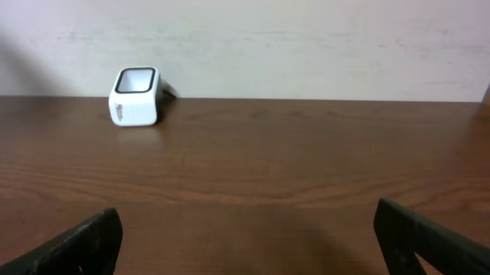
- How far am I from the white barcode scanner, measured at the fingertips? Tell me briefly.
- About 43.9 cm from the white barcode scanner.
